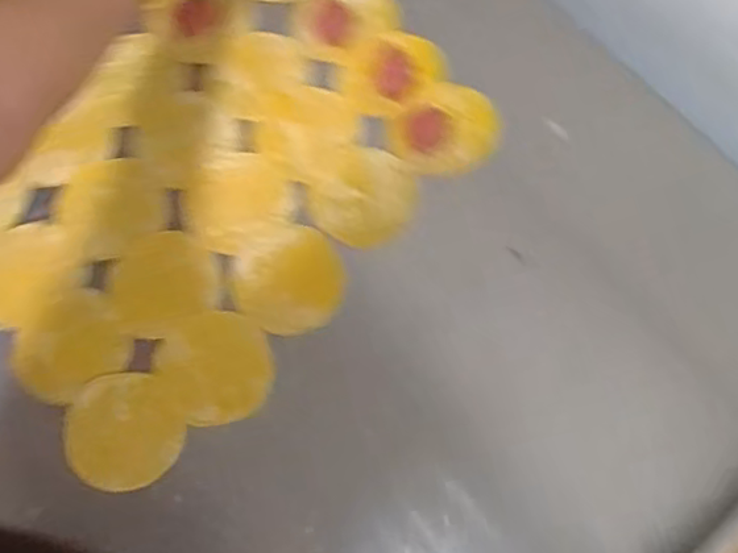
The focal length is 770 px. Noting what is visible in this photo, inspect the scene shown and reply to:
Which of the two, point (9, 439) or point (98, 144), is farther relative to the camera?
point (98, 144)

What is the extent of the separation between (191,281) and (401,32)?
0.268 m

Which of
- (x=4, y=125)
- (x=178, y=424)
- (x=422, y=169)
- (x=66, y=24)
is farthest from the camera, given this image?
(x=422, y=169)

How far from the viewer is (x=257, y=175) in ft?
2.021

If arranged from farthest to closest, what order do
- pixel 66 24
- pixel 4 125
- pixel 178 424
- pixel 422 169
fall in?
1. pixel 422 169
2. pixel 178 424
3. pixel 66 24
4. pixel 4 125

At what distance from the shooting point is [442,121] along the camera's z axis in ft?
2.008

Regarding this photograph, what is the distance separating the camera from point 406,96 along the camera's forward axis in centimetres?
62.3

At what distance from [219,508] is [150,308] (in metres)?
0.156

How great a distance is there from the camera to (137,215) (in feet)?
1.973

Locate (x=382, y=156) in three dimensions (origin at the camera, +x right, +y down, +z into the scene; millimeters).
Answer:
(11, -96, 613)

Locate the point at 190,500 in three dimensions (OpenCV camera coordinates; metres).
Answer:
(-0.124, 0.156, 0.534)

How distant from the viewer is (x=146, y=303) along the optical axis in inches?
22.69

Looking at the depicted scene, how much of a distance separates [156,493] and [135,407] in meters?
0.064

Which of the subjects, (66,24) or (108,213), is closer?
(66,24)

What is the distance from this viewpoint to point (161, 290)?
1.902 feet

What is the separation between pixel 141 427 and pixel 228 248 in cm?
14.8

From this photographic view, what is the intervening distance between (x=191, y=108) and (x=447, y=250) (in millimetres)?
242

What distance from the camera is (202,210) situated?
23.76 inches

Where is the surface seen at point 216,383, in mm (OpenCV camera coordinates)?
(-111, 78, 560)

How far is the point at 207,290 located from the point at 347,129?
0.171 m

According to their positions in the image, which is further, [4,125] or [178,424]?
[178,424]

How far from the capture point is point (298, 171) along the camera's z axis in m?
0.617

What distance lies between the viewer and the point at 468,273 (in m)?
0.587
